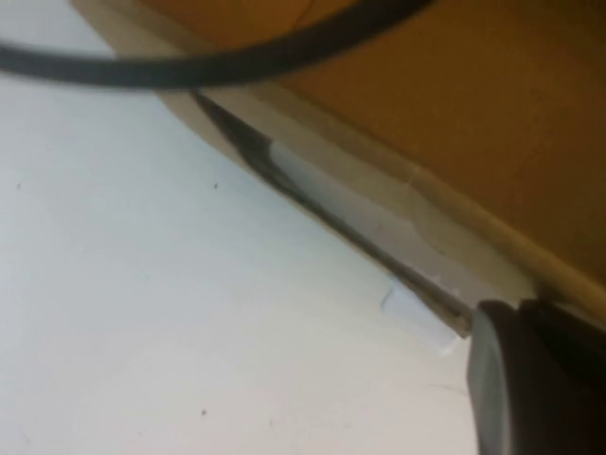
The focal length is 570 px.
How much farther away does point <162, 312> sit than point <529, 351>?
33.0 centimetres
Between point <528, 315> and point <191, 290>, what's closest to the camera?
point <528, 315>
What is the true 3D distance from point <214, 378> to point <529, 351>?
33.0 centimetres
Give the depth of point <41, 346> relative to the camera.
42.7 centimetres
